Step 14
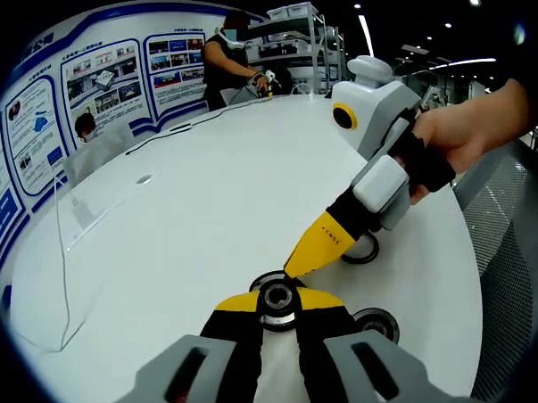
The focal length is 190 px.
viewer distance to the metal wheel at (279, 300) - 11.6 cm
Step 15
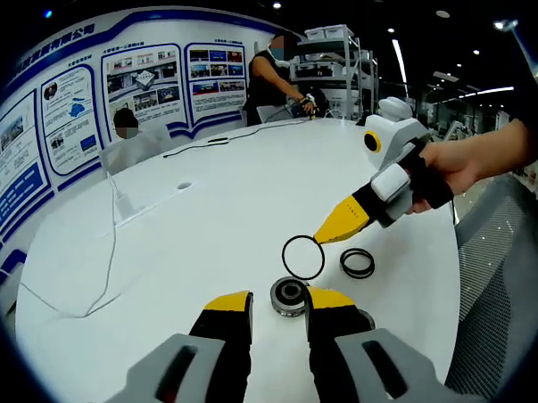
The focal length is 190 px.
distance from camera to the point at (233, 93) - 229.3 cm
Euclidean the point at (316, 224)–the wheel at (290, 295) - 14.5 cm
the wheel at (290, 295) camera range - 16.6 cm
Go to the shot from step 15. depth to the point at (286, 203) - 35.1 cm
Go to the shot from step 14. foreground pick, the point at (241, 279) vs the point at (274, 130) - the point at (241, 279)
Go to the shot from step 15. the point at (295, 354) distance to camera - 12.8 cm
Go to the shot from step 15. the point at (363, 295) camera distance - 17.2 cm
